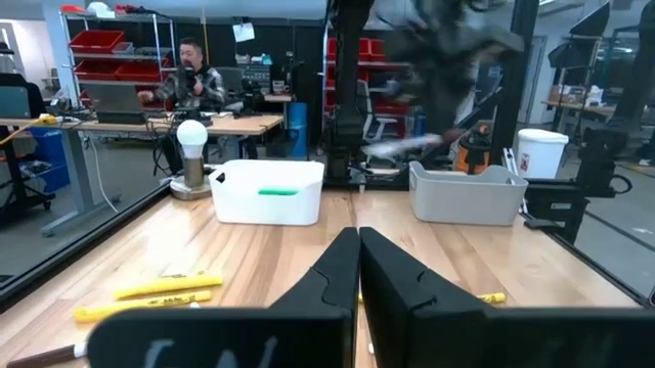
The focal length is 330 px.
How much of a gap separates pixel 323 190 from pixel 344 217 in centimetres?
15.9

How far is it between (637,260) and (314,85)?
3.372 metres

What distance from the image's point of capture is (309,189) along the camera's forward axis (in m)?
0.560

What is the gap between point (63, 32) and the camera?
3.691 m

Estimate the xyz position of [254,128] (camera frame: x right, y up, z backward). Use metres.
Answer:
(-0.449, 0.350, -1.961)

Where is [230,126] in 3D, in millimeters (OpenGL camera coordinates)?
(-604, 371, -2010)

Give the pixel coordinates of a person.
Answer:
(189, 72)

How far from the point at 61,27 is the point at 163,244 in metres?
4.620

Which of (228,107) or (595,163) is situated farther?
(228,107)

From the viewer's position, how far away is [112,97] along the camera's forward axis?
200.0cm

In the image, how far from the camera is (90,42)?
11.671 feet

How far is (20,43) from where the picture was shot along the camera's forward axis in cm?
385.3

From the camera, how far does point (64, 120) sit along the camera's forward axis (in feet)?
6.460

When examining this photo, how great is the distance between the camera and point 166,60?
369.6 centimetres

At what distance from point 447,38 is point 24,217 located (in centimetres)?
327.3

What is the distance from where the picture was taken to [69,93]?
12.931ft

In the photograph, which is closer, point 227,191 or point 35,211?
point 227,191

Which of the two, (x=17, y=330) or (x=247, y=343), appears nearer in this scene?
(x=247, y=343)
